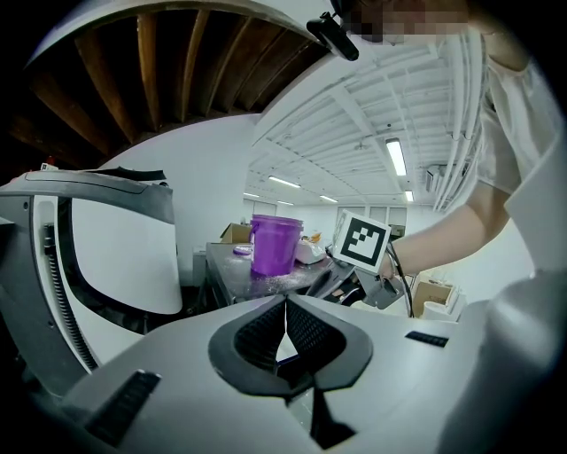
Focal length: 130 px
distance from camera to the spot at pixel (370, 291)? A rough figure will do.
17 cm
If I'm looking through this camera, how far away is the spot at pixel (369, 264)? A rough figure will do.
16 cm
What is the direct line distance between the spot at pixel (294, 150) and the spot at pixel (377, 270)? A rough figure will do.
304 cm
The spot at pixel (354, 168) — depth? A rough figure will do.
292 cm
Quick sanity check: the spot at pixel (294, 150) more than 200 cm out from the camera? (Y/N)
Y
